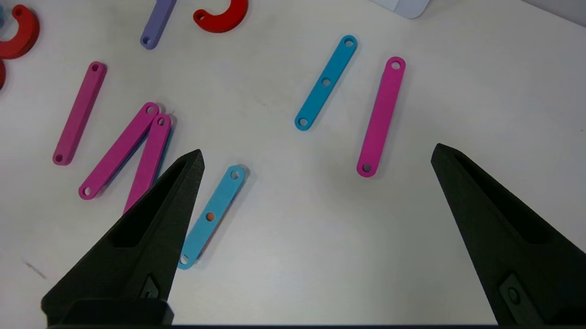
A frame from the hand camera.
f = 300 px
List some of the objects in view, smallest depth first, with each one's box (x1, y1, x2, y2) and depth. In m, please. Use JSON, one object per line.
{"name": "pink plastic strip", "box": [357, 57, 406, 177], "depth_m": 0.306}
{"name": "blue plastic strip", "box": [178, 165, 245, 270], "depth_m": 0.311}
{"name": "blue plastic strip", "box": [295, 35, 358, 131], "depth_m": 0.323}
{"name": "pink plastic strip", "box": [124, 114, 172, 213], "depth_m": 0.323}
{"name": "pink plastic strip", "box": [78, 102, 160, 200], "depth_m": 0.328}
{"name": "pink plastic strip", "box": [53, 62, 107, 165], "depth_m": 0.339}
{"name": "red curved plastic piece", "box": [193, 0, 248, 33], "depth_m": 0.343}
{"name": "blue plastic strip", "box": [140, 0, 176, 50], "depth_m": 0.351}
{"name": "red curved plastic piece", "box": [0, 5, 40, 59], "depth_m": 0.363}

